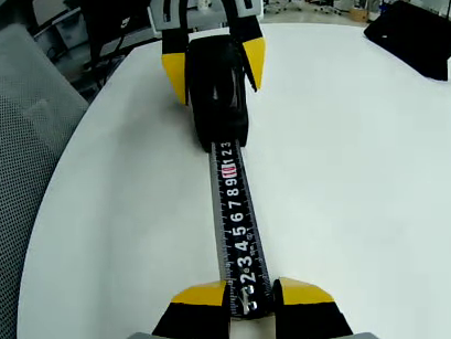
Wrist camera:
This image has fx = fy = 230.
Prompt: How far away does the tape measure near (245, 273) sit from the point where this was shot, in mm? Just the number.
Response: 120

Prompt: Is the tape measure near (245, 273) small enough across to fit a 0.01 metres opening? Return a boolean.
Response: False

